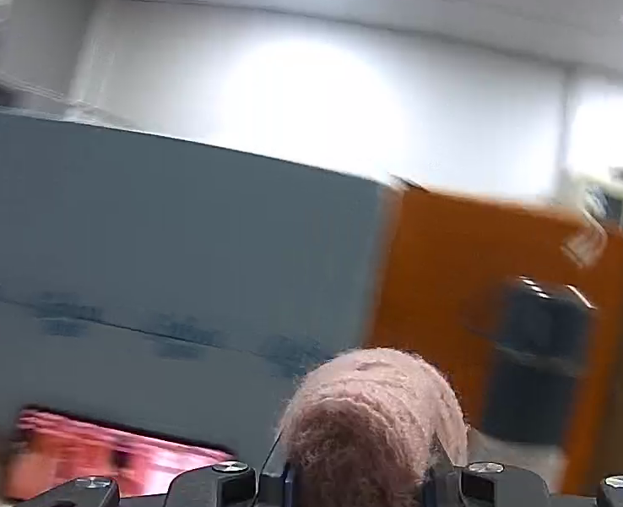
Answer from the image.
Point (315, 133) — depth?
4047 mm.
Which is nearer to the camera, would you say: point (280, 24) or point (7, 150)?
Point (7, 150).
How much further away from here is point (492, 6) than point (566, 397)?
2999 mm.
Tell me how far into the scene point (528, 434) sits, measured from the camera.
385 mm.
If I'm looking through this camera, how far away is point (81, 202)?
421 mm.
